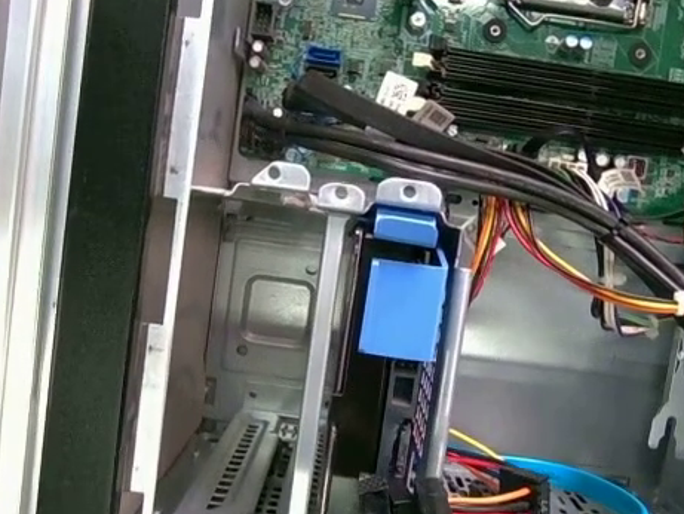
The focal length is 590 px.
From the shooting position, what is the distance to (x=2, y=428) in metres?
0.326

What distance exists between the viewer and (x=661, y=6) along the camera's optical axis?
0.290 meters

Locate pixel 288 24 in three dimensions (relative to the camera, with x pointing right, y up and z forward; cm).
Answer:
(-2.6, 11.5, 29.3)

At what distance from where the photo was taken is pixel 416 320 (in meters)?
0.159

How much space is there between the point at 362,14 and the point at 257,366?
0.622ft

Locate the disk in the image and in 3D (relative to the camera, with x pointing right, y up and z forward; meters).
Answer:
(401, 305), at (0.016, -0.013, 0.159)

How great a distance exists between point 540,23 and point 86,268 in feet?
0.817

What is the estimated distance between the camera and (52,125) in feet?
1.037

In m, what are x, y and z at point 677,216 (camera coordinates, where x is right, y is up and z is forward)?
(0.168, 0.020, 0.285)

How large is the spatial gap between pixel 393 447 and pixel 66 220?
10.5cm

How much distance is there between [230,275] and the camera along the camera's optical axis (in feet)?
1.033

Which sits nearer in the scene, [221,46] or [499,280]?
[221,46]

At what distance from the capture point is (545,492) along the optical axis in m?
0.171

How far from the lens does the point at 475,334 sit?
1.043 ft

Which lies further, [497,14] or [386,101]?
[497,14]

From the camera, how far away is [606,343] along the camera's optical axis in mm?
318

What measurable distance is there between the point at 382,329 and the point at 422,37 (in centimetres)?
18.7
